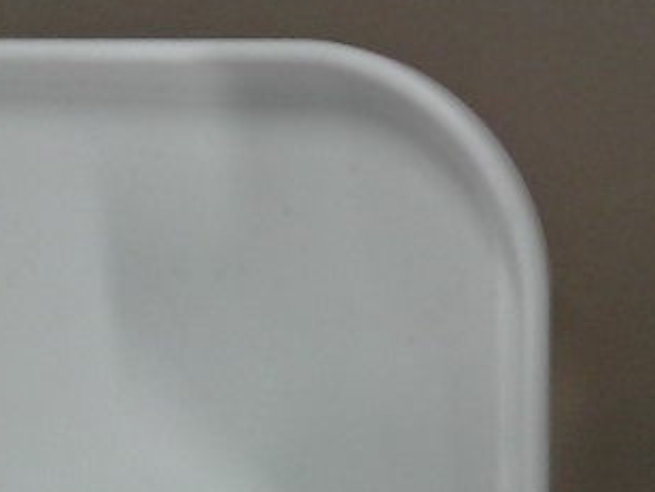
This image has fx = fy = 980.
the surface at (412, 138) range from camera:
0.22 m
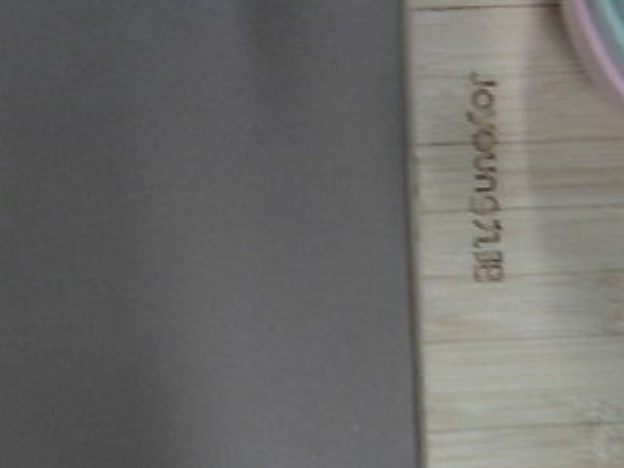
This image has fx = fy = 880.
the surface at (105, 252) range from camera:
0.31 m
